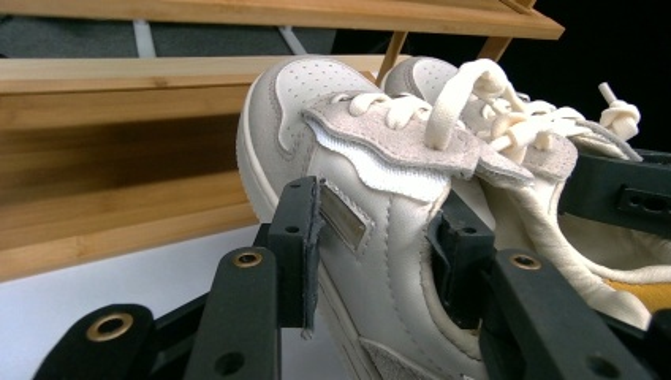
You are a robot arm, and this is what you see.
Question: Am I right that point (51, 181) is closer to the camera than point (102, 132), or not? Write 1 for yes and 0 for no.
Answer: 1

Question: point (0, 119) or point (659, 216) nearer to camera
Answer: point (659, 216)

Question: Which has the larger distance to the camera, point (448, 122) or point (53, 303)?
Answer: point (53, 303)

